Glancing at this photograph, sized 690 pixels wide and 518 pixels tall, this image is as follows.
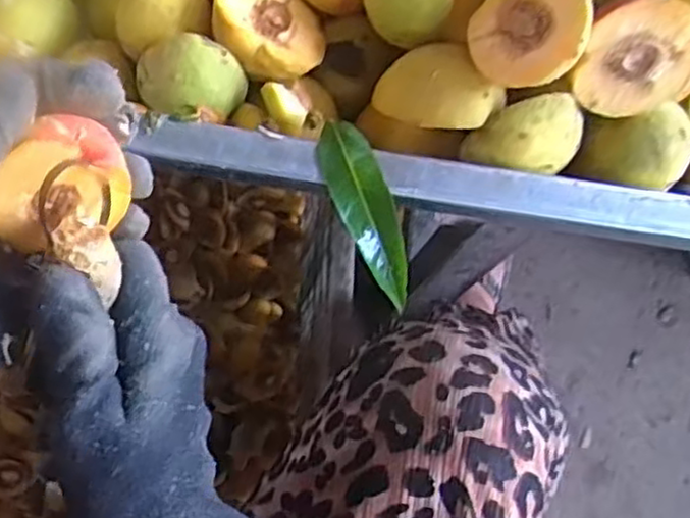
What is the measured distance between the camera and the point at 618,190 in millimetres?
372

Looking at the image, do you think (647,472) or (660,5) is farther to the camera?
(647,472)

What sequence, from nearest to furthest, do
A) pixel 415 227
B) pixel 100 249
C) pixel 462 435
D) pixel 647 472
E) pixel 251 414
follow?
pixel 100 249 → pixel 462 435 → pixel 251 414 → pixel 415 227 → pixel 647 472

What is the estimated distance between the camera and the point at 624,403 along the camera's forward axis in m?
0.796

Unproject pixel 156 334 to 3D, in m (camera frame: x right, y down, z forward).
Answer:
(-0.069, 0.028, 0.255)

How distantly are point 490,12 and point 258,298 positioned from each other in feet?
1.087

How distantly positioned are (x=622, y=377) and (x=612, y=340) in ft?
0.134

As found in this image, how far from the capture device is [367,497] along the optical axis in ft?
1.099

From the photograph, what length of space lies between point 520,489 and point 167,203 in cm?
39.8

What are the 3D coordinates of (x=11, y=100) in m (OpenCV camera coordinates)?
(-0.114, -0.055, 0.233)

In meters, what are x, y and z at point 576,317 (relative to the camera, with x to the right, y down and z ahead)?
(0.244, 0.065, 0.825)

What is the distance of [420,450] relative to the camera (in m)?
0.338

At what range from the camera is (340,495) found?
34.0cm

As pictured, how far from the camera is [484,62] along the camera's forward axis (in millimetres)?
351

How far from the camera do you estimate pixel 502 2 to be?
1.145ft

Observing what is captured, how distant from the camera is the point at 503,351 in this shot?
389 millimetres

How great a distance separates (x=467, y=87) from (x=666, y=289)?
0.573 m

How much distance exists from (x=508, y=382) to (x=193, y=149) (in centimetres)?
18.9

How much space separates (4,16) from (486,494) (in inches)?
13.23

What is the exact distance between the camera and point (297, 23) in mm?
377

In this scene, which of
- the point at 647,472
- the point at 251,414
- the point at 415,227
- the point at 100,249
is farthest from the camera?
the point at 647,472

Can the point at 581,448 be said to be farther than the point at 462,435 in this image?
Yes

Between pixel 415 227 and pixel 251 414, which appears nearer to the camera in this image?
pixel 251 414
